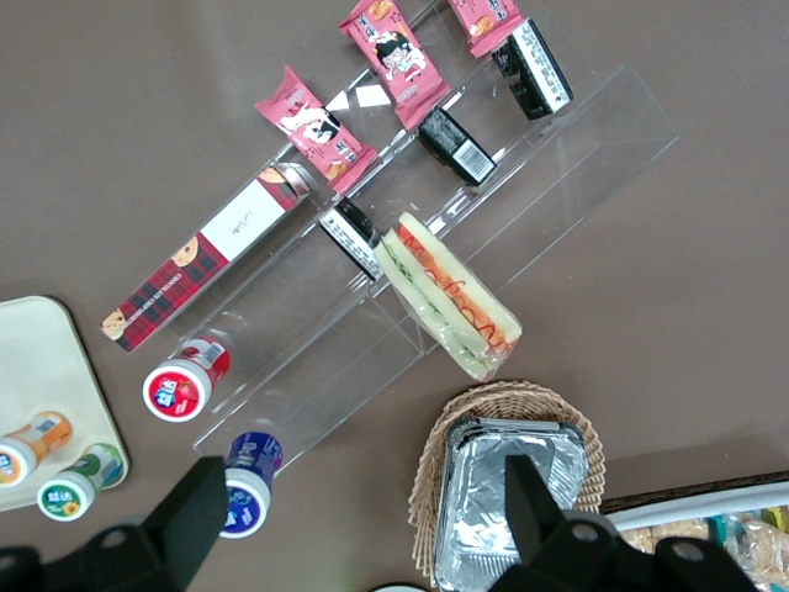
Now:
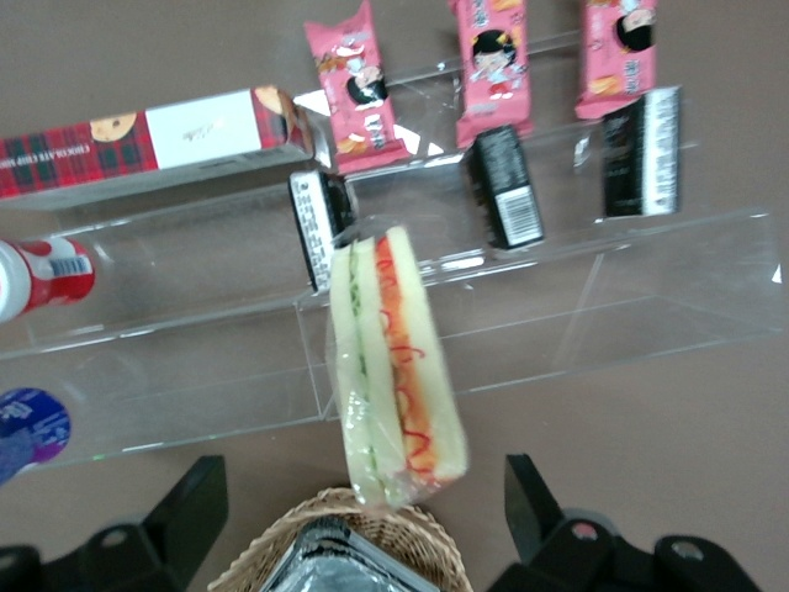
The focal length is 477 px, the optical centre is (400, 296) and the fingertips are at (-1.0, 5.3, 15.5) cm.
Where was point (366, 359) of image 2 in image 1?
[433, 303]
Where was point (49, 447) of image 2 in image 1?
[277, 459]
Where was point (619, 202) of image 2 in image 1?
[534, 111]
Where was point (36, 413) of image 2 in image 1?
[259, 443]
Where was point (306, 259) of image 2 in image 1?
[357, 264]
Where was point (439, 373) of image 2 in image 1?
[479, 287]
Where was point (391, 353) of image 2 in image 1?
[445, 292]
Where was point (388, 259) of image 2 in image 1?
[410, 237]
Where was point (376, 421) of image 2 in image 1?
[459, 332]
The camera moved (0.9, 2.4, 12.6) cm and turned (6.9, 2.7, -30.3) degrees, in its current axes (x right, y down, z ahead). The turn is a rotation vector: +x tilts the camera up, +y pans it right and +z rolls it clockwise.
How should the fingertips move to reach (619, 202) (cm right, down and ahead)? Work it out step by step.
Match in image 1: (534, 111)
Lens distortion: small
With the camera's turn undone = (534, 111) rotated by (-6.9, -2.7, 30.3) degrees = (565, 256)
Disparity in x = 565 - 619 = -54 px
Pixels from centre = 565 - 400 = 165 px
Depth = (focal length * move right - pixels from centre * move ahead) / disparity = (477 * 0.9 - 165 * 12.6) / (-54) = (429.3 - 2079) / (-54) = -1649.7 / (-54) = 30.6 cm
Right of the camera: about 14.2 cm
Down from the camera: about -6.1 cm
From the fingertips = (right, down, depth) - fingertips = (14.2, -6.1, 30.6) - (-1.0, 5.3, 15.5) = (15.2, -11.4, 15.1) cm
Is that point where the fingertips would close? no
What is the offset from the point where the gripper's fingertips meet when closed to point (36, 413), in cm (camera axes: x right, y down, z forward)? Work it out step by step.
Match in image 1: (259, 443)
Lens distortion: small
With the camera's turn undone = (259, 443) rotated by (-6.9, -2.7, 30.3) degrees = (156, 405)
Disparity in x = 156 - 36 = 120 px
Pixels from centre = 156 - 400 = -244 px
Depth = (focal length * move right - pixels from centre * move ahead) / disparity = (477 * 0.9 - (-244) * 12.6) / 120 = (429.3 - (-3074.4)) / 120 = 3503.7 / 120 = 29.2 cm
Right of the camera: about -22.6 cm
Down from the camera: about 7.3 cm
From the fingertips = (right, down, depth) - fingertips = (-22.6, 7.3, 29.2) - (-1.0, 5.3, 15.5) = (-21.6, 2.0, 13.7) cm
Is that point where the fingertips would close? no
